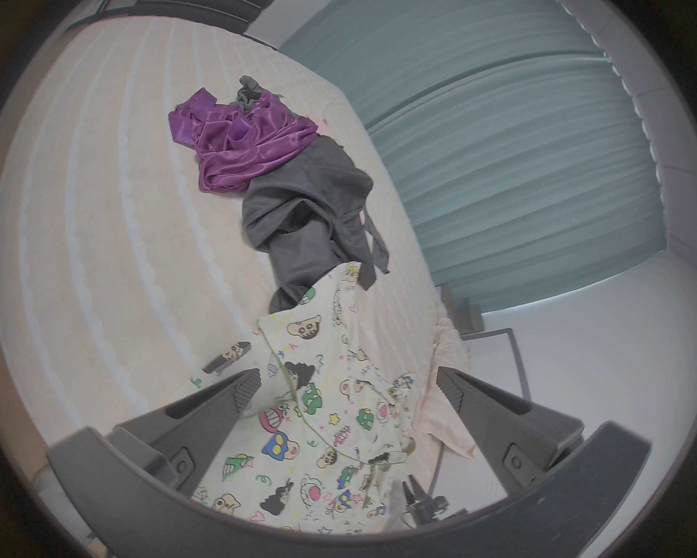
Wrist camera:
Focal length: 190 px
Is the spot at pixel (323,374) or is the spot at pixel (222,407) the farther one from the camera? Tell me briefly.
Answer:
Probably the spot at pixel (323,374).
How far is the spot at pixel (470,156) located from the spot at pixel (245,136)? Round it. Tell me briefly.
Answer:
I'd say 56 inches.
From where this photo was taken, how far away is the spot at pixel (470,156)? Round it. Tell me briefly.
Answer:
About 39 inches from the camera.
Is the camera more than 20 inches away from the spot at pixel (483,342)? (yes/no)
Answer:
Yes.
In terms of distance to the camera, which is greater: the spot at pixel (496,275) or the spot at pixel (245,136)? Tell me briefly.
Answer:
The spot at pixel (496,275) is farther.
